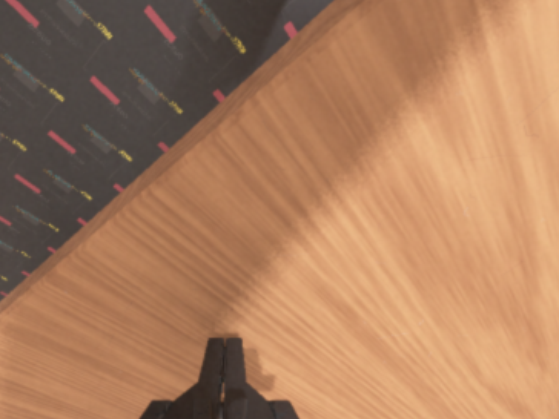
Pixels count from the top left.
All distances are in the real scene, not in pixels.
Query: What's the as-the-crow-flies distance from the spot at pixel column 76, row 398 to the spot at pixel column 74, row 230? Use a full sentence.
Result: The spot at pixel column 76, row 398 and the spot at pixel column 74, row 230 are 41.9 inches apart.
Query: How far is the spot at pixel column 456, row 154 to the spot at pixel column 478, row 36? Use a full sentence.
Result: The spot at pixel column 478, row 36 lies at a distance from the spot at pixel column 456, row 154 of about 1.1 inches.
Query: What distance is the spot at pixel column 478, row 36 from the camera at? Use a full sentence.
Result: The camera sees the spot at pixel column 478, row 36 at a depth of 2.7 inches.
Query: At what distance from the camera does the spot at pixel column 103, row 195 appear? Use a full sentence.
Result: The camera depth at the spot at pixel column 103, row 195 is 37.0 inches.
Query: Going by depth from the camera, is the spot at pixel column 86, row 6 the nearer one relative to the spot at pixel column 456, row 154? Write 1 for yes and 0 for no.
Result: 0
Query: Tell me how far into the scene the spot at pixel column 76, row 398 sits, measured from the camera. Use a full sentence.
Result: The spot at pixel column 76, row 398 has a depth from the camera of 6.5 inches.
